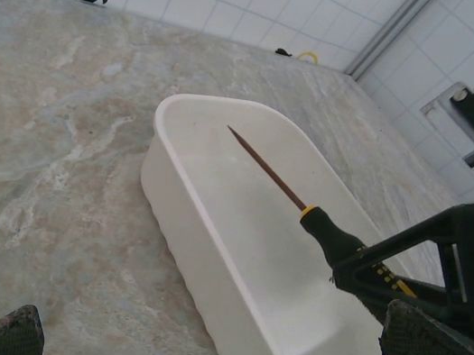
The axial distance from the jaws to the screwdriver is 11.8 centimetres.
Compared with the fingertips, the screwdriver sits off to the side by 8.3 centimetres to the right.
